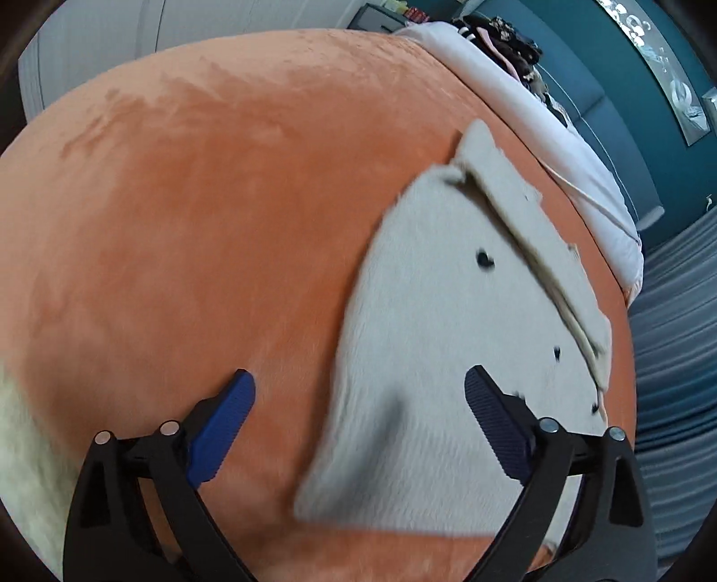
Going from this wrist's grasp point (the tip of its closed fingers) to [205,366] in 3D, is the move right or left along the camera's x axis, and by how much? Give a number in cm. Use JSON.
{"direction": "left", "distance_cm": 6.6}

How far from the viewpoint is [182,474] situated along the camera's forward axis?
0.149 ft

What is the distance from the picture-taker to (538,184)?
53.9 cm

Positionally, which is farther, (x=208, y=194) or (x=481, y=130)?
(x=481, y=130)

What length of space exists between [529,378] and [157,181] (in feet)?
1.047

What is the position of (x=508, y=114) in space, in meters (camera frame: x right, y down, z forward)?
(0.477, -0.561, 0.644)

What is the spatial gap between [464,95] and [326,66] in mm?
483

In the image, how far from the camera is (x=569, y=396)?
0.814 feet

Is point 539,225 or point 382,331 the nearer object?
point 382,331

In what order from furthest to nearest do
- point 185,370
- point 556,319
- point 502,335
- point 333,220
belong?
point 556,319, point 502,335, point 333,220, point 185,370

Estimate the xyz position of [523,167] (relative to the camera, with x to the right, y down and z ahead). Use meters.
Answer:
(0.390, -0.294, 0.515)

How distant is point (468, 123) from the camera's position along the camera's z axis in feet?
1.364

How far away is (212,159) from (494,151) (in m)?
0.400

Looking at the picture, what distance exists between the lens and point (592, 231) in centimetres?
83.3

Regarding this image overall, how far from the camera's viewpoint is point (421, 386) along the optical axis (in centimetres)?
14.6

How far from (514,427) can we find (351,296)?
0.348 feet

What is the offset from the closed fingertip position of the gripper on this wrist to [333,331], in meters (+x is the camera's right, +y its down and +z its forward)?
(-0.012, -0.015, 0.009)

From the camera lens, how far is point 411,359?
14.9 cm

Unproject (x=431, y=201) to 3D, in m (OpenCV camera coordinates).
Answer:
(0.061, -0.075, 0.216)

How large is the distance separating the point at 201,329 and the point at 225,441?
0.170 ft

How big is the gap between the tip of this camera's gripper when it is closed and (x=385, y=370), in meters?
0.017

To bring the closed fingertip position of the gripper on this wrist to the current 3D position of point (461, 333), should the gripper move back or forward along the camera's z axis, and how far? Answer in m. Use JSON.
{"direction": "forward", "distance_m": 0.049}

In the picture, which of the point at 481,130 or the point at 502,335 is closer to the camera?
the point at 502,335

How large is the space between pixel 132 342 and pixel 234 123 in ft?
0.515

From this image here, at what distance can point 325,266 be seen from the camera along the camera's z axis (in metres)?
0.152

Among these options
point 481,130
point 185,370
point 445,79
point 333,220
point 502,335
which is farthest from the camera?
point 445,79

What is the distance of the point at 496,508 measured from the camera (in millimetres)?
140
